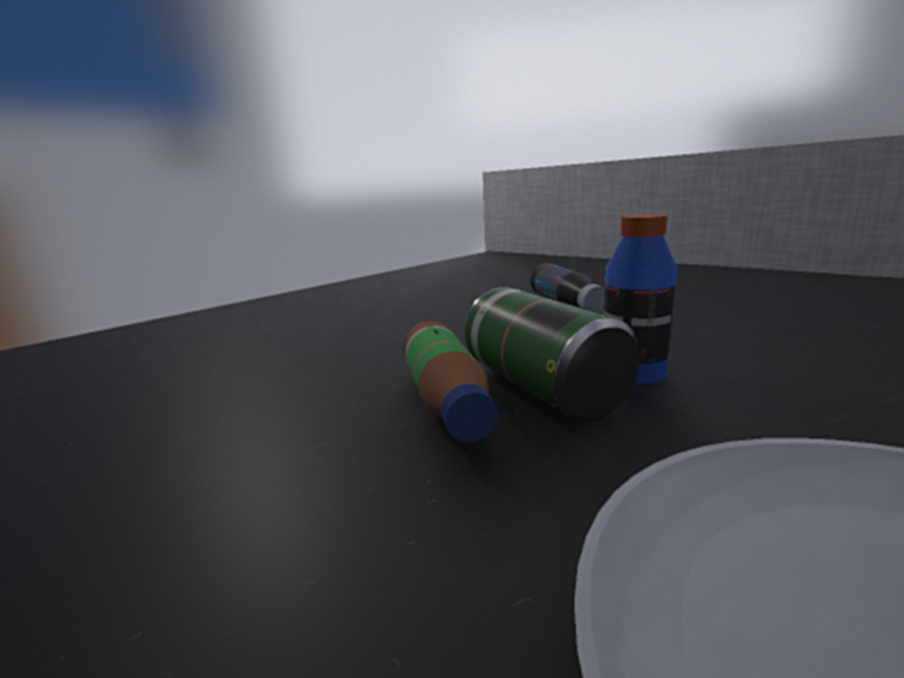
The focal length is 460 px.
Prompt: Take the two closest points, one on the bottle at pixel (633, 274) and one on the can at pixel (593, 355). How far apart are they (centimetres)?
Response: Approximately 2.1 centimetres

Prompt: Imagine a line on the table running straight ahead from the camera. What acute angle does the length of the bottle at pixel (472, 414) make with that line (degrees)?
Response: Approximately 12 deg

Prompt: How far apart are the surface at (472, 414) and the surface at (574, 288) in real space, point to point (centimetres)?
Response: Approximately 29.5 centimetres

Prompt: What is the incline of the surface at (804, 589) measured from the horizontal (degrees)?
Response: Approximately 0 deg

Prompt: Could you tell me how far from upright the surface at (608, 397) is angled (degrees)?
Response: Approximately 0 deg

